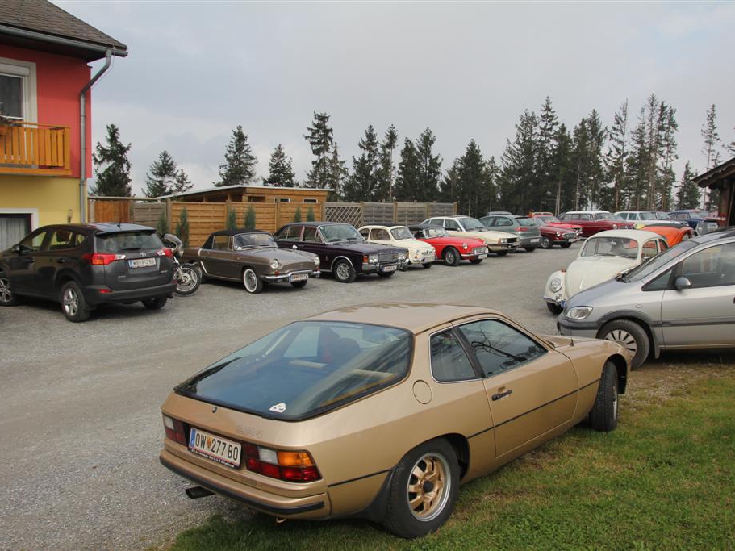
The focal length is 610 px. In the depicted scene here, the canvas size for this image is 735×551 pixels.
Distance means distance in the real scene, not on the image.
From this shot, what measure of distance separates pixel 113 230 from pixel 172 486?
26.1 feet

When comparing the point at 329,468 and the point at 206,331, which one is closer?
the point at 329,468

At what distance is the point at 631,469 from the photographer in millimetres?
4426

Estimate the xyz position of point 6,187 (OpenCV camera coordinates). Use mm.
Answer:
(-8868, -2166, 15214)

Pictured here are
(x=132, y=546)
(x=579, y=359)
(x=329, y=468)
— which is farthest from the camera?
(x=579, y=359)

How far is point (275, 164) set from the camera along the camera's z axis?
70270mm

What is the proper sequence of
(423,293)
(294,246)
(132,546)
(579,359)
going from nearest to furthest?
(132,546), (579,359), (423,293), (294,246)

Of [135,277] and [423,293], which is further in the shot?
[423,293]

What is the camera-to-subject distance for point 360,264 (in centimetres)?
1728

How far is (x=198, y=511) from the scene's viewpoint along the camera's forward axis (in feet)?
14.0

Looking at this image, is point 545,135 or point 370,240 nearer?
point 370,240

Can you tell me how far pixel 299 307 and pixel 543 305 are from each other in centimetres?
535

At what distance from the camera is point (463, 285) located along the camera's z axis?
1673 cm

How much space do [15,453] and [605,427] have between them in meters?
5.26

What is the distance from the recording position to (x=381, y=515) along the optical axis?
3.43 meters

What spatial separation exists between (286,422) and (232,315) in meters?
9.83

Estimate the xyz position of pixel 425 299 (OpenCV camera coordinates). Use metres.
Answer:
(1.35, 0.56, 14.01)

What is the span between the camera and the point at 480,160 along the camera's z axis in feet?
221

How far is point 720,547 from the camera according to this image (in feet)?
10.9

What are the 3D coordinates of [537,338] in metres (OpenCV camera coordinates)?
(1.37, 0.51, 4.86)

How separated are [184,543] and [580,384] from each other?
3151 mm

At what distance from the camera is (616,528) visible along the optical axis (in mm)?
3555

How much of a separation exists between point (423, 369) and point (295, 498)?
1100 mm
